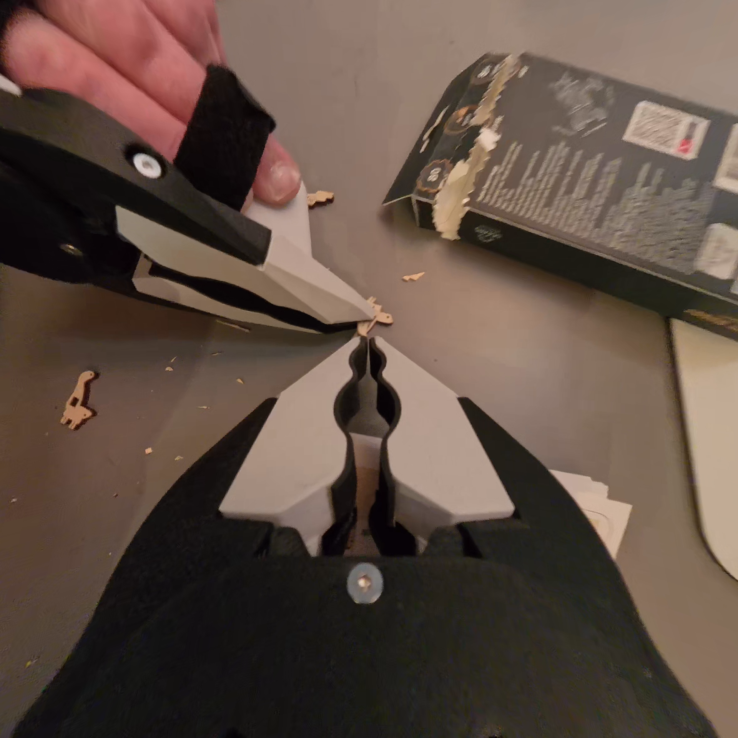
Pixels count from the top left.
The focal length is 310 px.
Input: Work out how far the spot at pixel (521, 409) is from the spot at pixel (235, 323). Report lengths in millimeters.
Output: 164
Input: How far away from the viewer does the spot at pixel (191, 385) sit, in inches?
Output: 6.8
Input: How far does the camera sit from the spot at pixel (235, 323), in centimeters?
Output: 17.8
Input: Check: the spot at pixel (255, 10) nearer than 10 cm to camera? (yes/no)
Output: No.
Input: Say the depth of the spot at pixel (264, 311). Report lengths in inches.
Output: 5.6
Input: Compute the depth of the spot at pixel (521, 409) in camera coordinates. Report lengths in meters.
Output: 0.159
